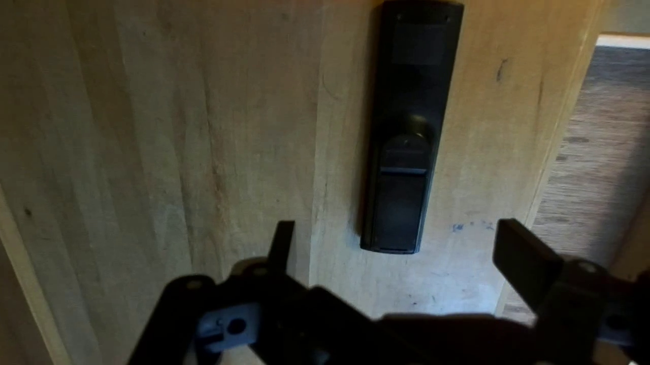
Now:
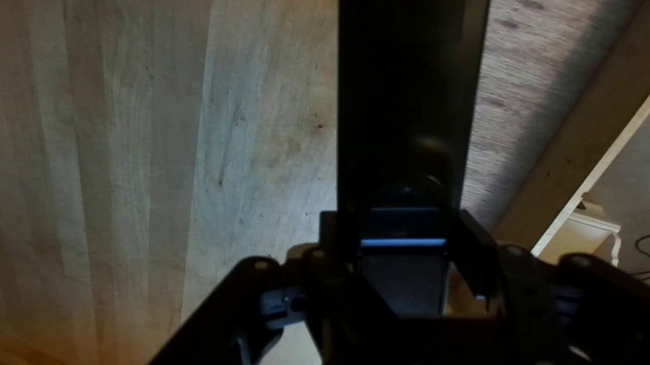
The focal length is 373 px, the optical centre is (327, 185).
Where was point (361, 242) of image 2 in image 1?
moved
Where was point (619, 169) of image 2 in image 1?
out of view
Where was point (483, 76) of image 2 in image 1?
[542, 201]
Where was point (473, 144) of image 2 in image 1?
hidden
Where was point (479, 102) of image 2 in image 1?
[544, 222]
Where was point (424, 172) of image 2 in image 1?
moved
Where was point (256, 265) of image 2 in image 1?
on the gripper
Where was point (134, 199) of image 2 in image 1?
out of view
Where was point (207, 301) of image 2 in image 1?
on the gripper
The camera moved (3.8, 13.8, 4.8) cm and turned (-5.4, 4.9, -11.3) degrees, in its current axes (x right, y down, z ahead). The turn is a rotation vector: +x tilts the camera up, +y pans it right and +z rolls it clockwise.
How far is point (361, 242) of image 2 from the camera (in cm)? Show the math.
Match in image 1: it moved, so can't triangulate
Depth: about 14.7 cm
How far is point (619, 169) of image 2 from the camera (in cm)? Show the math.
Match in image 1: out of view, so can't triangulate
Depth: about 113.8 cm
